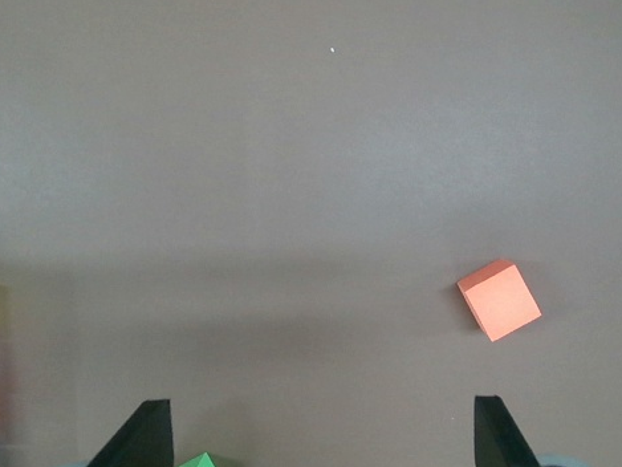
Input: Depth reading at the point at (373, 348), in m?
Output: 0.601 m or so.
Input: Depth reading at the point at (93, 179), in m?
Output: 0.622 m or so.
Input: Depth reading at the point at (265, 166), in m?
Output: 0.598 m or so.
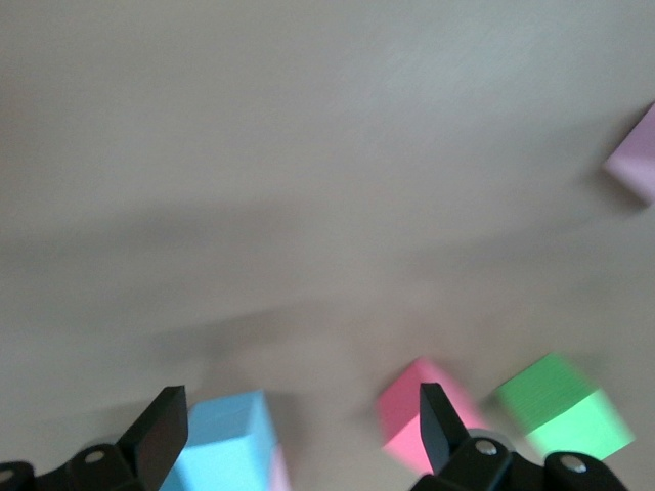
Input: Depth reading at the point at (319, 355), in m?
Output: 0.350 m or so.
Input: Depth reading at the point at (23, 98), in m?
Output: 0.289 m or so.
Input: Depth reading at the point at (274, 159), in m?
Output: 0.306 m or so.
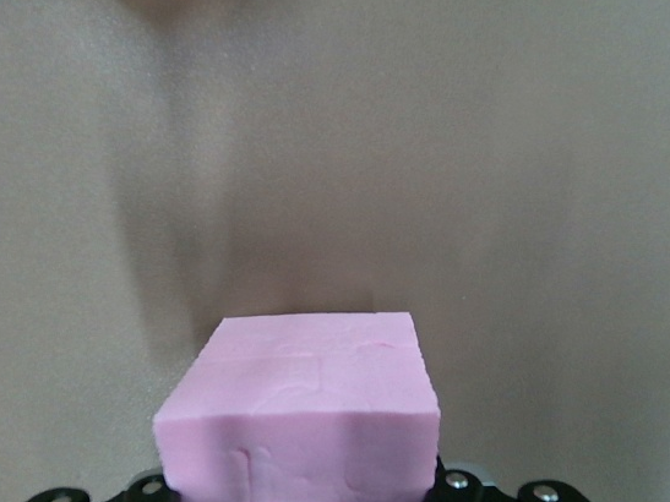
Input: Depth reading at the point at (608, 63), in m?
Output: 0.149 m or so.
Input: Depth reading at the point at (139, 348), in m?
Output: 0.156 m or so.
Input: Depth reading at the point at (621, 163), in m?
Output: 0.157 m or so.
